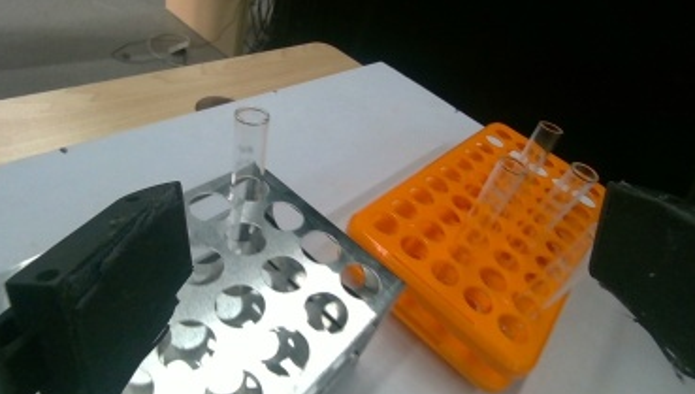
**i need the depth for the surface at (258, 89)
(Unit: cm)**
~45.2 cm

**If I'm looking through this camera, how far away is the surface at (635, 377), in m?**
~0.281 m

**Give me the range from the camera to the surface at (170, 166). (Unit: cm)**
~29.8 cm

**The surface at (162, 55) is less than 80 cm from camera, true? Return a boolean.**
False

